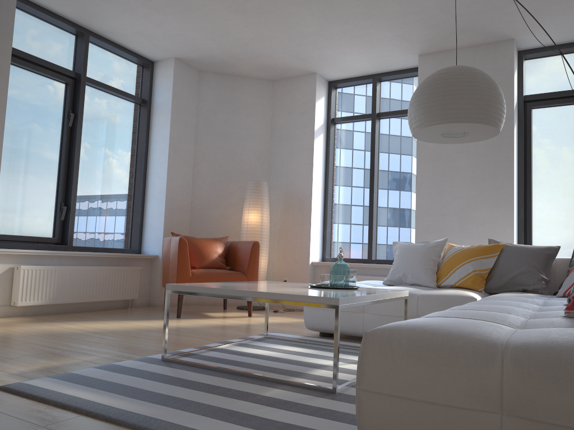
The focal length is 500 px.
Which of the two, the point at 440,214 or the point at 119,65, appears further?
the point at 119,65

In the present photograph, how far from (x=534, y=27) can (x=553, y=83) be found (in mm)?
751

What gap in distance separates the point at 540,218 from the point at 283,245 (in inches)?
116

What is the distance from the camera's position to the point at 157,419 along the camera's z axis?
5.94 ft

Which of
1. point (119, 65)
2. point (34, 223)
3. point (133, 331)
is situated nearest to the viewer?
point (133, 331)

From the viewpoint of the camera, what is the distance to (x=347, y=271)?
10.3 ft

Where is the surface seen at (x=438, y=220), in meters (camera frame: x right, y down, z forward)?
(1.63, 0.06, 5.38)

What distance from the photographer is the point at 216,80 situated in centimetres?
646

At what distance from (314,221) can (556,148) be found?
9.22 feet

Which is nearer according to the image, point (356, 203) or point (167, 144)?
point (167, 144)

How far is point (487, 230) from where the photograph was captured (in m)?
5.11

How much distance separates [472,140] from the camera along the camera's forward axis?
3.35 metres

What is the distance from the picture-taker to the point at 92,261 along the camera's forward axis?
5.16m

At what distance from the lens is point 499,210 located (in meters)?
5.07

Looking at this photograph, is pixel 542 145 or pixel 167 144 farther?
pixel 167 144

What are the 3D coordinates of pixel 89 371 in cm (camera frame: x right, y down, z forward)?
(-99, 78, 249)

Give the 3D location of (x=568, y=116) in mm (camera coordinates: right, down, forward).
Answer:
(2973, -1046, 5257)

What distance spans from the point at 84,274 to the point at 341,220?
3157mm

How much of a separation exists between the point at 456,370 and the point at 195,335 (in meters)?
2.77

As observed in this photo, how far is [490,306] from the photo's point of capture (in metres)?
2.32

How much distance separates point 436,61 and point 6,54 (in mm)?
4290

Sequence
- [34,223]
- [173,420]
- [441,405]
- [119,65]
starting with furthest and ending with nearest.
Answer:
[119,65] > [34,223] > [173,420] > [441,405]

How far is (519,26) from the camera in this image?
4906mm
